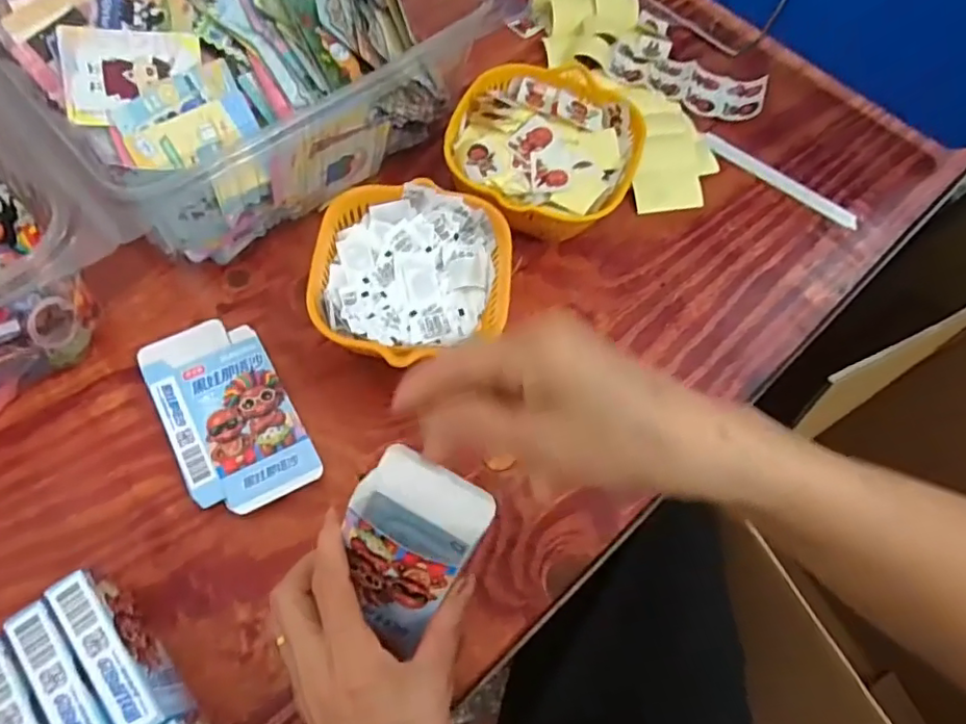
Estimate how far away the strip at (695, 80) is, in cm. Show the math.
Edges: (610, 52), (764, 105)
Real size ≈ 15.9 cm
Size in the image = √((764 - 610)² + (105 - 52)²) = 163 px
Focal length ≈ 600 px
Distance from the camera = focal length · real size / size in the image = 600 · 15.9 / 163 = 58.5 cm
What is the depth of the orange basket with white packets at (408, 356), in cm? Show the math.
Edges: (308, 272), (512, 272)
Real size ≈ 15.2 cm
Size in the image = 512 - 308 = 204 px
Distance from the camera = focal length · real size / size in the image = 600 · 15.2 / 204 = 44.7 cm
